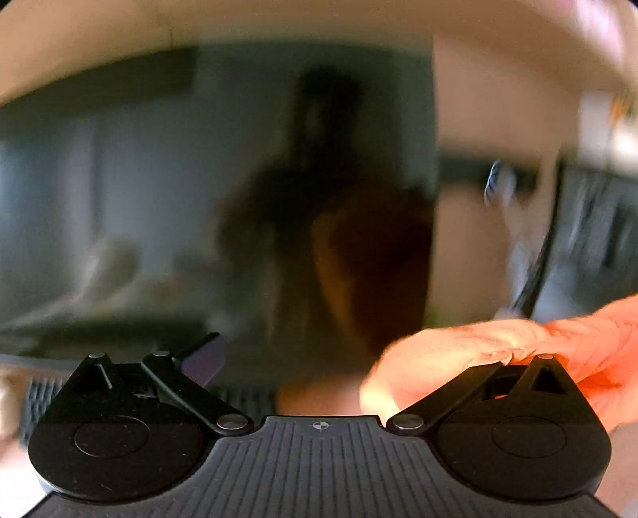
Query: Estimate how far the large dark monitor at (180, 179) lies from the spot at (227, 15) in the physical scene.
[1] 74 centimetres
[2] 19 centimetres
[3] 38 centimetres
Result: 2
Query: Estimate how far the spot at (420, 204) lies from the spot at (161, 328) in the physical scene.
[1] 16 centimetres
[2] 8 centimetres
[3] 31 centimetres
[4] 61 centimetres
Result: 3
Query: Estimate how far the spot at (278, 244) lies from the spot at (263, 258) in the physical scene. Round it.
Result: 2 centimetres
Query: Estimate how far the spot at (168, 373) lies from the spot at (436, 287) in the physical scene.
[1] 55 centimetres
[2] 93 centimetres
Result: 1
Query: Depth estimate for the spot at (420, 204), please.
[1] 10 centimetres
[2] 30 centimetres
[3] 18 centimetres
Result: 2
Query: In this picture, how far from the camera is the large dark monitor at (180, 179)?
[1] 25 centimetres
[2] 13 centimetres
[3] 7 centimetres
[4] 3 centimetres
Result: 1
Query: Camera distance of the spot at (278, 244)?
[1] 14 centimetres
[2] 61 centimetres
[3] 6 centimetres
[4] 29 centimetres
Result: 4
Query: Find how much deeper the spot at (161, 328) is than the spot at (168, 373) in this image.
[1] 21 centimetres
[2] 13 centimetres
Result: 1
